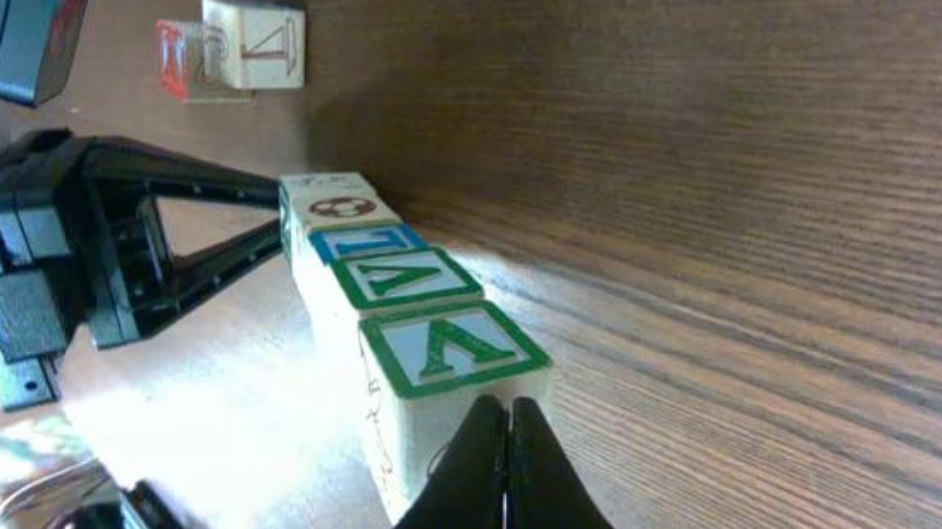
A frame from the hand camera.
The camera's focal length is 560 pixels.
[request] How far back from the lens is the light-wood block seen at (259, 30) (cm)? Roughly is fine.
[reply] about 21 cm
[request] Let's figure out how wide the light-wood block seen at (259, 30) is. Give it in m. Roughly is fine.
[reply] about 0.04 m
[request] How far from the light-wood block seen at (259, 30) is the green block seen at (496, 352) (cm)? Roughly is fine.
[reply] about 17 cm
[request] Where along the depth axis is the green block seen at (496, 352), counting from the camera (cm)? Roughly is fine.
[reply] about 11 cm
